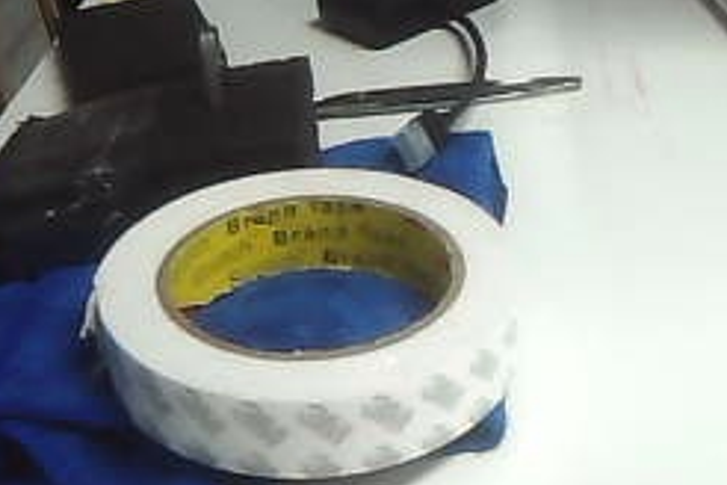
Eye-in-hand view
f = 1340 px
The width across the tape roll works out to 10.0 cm.
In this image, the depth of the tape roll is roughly 31.2 cm.
